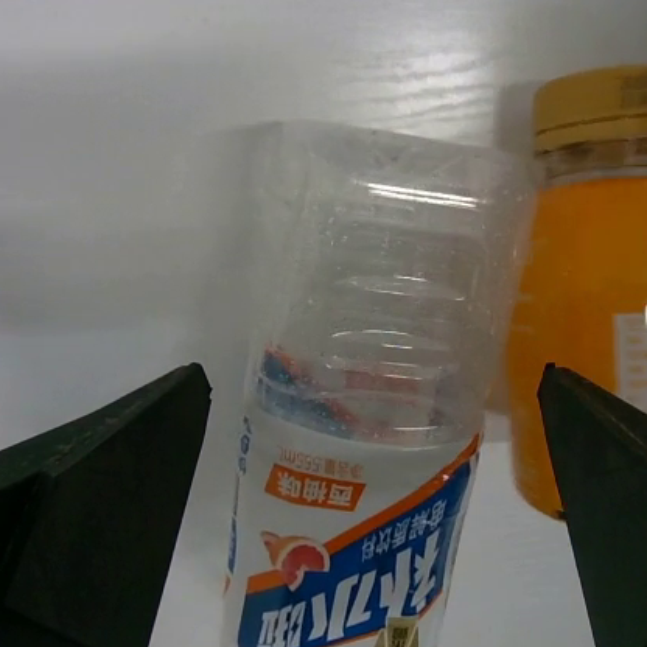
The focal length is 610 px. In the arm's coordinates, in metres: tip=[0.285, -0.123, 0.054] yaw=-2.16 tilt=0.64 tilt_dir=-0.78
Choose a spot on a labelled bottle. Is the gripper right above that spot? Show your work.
Labelled bottle: at (363, 444)
Where the gripper would land: (371, 379)
Offset right in the picture ≈ -0.004 m
Offset up in the picture ≈ -0.011 m
Picture right, in the arm's axes = (cos(yaw), sin(yaw)) = (cos(-2.16), sin(-2.16)) = (-0.556, -0.831)
Picture up, in the arm's axes = (-sin(yaw), cos(yaw)) = (0.831, -0.556)
Move = offset right × picture right + offset up × picture up = -0.004 × (-0.556, -0.831) + (-0.011) × (0.831, -0.556) = (-0.007, 0.009) m
Goal = tip + move = (0.285, -0.123) + (-0.007, 0.009) = (0.278, -0.114) m
Length of the move = √((-0.007)² + 0.009²) = 0.011 m
Lined up (within 0.02 m)? 0.011 < 0.02, so yes
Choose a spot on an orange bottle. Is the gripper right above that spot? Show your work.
Orange bottle: at (627, 319)
Where the gripper would land: (371, 379)
Offset right in the picture ≈ 0.063 m
Offset up in the picture ≈ 0.014 m
Picture right, in the arm's axes = (cos(yaw), sin(yaw)) = (cos(-2.16), sin(-2.16)) = (-0.556, -0.831)
Picture up, in the arm's axes = (-sin(yaw), cos(yaw)) = (0.831, -0.556)
Move = offset right × picture right + offset up × picture up = 0.063 × (-0.556, -0.831) + 0.014 × (0.831, -0.556) = (-0.023, -0.060) m
Goal = tip + move = (0.285, -0.123) + (-0.023, -0.060) = (0.262, -0.183) m
Length of the move = √((-0.023)² + (-0.060)²) = 0.064 m
Lined up (within 0.02 m)? 0.064 ≥ 0.02, so no
